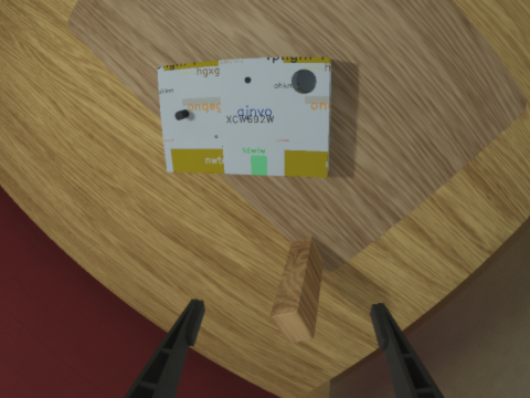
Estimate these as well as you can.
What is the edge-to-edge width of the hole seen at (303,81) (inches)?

about 1 in

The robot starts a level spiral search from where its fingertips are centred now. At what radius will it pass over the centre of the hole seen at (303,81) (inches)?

about 3 in

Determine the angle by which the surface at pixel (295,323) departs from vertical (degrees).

about 89 deg

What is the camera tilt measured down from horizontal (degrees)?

about 63 deg

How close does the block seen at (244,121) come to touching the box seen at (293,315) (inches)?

about 4 in

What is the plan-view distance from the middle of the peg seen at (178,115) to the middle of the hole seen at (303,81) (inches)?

about 5 in

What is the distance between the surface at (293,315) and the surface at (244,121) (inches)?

about 8 in

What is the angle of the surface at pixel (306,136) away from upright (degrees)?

about 90 deg

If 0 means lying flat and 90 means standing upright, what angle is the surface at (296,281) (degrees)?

about 90 deg

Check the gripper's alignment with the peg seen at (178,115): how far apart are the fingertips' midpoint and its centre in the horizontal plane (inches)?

about 6 in

